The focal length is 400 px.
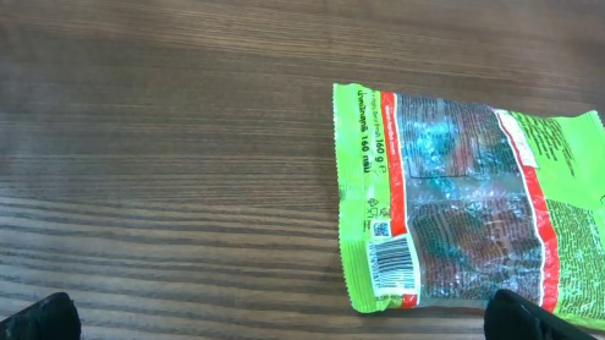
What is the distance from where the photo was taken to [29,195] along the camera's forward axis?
197 mm

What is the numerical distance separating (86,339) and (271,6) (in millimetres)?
255

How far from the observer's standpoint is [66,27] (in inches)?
10.13

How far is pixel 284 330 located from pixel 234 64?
0.174 metres

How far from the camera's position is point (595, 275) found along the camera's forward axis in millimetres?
211

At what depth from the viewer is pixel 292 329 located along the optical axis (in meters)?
0.191

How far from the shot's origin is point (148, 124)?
23.2cm

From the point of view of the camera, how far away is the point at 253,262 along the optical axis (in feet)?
0.667

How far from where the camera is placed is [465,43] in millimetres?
330

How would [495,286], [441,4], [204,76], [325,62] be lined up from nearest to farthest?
[495,286]
[204,76]
[325,62]
[441,4]

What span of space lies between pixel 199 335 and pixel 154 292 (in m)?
0.030

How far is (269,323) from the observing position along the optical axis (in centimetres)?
19.0

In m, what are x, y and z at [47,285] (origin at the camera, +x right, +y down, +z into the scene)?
(-0.119, 0.054, 0.178)

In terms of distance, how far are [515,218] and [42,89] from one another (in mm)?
278

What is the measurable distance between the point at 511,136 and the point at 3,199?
0.284 m

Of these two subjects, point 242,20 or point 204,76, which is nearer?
point 204,76

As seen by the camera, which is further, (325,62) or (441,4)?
(441,4)

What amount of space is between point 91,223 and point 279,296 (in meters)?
0.103

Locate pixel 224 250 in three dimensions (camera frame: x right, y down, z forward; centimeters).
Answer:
(-4.1, 4.1, 20.4)

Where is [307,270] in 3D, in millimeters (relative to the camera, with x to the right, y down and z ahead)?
(2, 53, 207)

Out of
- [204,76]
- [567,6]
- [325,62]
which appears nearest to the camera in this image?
[204,76]

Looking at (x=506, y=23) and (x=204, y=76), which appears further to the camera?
(x=506, y=23)

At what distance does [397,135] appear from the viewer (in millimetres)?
235
